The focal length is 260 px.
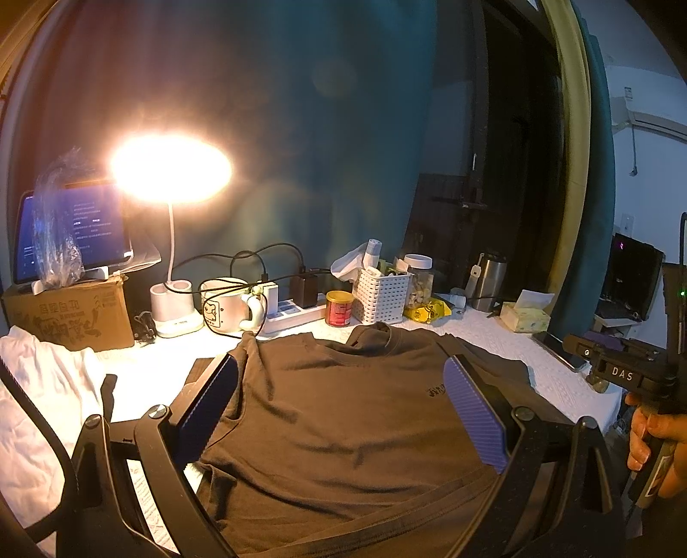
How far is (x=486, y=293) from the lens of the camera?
2.111 feet

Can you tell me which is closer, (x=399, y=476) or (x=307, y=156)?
(x=399, y=476)

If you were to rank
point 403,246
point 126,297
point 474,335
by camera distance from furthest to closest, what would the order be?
point 403,246
point 474,335
point 126,297

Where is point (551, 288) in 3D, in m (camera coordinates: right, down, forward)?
(0.795, 0.015, 0.772)

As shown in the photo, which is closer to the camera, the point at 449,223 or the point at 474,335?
the point at 474,335

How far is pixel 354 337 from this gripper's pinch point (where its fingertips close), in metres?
0.33

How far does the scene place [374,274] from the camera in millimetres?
529

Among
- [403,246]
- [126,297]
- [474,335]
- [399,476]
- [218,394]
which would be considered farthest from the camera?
[403,246]

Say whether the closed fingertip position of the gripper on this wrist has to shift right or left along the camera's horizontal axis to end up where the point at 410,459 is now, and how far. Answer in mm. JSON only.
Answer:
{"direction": "right", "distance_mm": 79}

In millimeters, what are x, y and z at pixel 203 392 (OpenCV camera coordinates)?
(-48, 37, 77)

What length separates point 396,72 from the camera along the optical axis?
38.0cm

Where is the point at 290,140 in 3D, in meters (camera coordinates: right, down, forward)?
(-0.091, -0.255, 0.415)

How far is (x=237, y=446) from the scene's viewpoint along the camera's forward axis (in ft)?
0.75

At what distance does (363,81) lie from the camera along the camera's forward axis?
385 mm

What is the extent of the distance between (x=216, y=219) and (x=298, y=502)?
18.21 inches

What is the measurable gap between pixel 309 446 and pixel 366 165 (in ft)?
1.57

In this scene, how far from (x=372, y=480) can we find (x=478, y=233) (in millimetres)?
766

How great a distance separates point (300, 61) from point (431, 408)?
60.5cm

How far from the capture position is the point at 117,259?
30.6 centimetres

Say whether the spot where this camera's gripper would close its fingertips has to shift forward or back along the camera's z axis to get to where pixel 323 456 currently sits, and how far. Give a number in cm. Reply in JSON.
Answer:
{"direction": "forward", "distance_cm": 11.4}

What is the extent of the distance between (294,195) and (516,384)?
1.722 ft

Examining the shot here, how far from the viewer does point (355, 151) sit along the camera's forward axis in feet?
1.50

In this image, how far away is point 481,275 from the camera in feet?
2.09

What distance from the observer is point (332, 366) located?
406 millimetres

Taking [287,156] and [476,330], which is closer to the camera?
[287,156]

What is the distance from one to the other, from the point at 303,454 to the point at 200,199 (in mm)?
434

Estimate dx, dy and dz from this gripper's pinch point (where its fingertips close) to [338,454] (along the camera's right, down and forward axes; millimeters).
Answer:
(-3, 154, 119)
